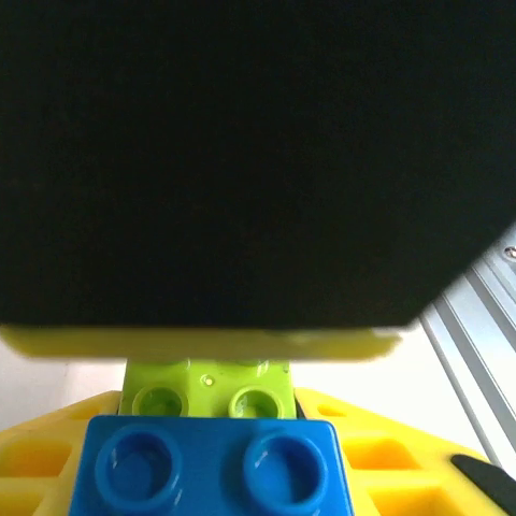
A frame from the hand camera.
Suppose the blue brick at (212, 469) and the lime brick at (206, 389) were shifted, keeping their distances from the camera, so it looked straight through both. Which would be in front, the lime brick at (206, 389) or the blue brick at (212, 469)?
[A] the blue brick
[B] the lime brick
[A]
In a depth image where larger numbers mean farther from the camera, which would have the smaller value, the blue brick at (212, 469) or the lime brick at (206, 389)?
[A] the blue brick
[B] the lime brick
[A]
